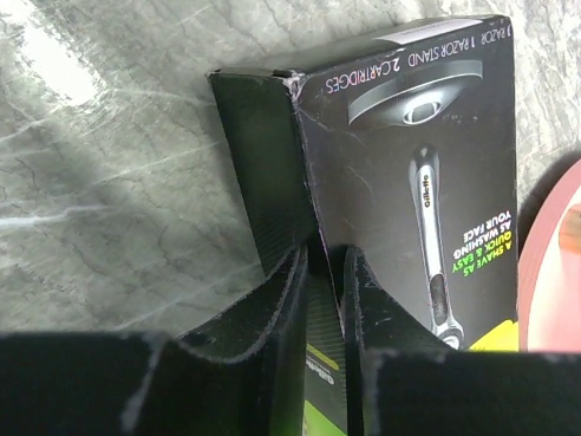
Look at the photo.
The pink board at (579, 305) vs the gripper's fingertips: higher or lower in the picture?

Lower.

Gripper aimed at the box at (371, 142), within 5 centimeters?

Yes.

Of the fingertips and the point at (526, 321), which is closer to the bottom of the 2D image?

The point at (526, 321).

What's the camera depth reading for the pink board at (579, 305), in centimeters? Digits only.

34.4

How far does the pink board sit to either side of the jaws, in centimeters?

17.8 right

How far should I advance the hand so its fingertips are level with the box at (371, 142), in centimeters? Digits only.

2.0

